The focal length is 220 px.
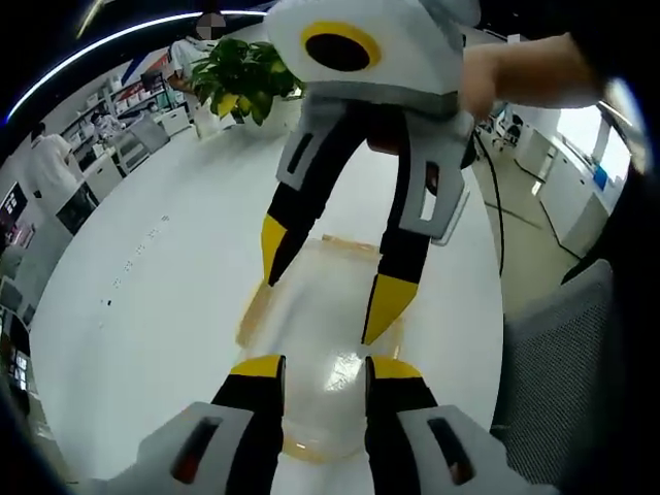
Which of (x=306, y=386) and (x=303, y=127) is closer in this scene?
(x=303, y=127)

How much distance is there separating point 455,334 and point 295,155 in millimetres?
240

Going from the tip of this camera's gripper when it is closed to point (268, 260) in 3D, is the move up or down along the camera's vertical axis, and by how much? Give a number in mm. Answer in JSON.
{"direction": "up", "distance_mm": 47}

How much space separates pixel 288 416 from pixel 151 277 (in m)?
0.294

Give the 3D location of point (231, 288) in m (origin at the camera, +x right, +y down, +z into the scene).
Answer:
(-0.120, 0.041, 0.257)

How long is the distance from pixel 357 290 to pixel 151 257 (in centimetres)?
35.2

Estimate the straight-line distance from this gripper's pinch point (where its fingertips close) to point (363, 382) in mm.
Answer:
104

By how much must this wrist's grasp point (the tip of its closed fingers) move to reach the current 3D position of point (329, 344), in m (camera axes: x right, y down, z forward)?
(0.006, 0.042, 0.088)

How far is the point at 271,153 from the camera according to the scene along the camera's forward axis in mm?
476

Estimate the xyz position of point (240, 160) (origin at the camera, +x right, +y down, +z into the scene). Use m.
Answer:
(-0.210, -0.233, 0.471)

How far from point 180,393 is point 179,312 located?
108 millimetres

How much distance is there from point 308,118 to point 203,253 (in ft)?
0.874

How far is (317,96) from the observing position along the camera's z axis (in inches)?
4.02

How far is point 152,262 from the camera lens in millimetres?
289

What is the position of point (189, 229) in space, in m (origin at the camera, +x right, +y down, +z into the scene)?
(-0.242, -0.046, 0.330)

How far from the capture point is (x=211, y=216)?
1.136ft

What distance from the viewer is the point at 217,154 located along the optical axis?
1.696ft

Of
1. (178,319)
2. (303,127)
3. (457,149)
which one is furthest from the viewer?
(178,319)

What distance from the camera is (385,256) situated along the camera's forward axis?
0.101 meters

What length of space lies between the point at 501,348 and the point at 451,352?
0.080 m

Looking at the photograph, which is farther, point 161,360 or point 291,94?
point 291,94

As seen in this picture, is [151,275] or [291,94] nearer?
[151,275]

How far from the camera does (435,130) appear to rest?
0.079 m

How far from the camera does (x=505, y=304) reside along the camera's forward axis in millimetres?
1041

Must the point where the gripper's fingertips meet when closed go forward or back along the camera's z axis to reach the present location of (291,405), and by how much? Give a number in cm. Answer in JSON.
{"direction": "forward", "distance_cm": 4.9}

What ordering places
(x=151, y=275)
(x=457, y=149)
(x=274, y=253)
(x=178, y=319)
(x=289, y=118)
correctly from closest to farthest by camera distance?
(x=457, y=149) → (x=274, y=253) → (x=178, y=319) → (x=151, y=275) → (x=289, y=118)

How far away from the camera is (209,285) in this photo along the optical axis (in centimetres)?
26.1
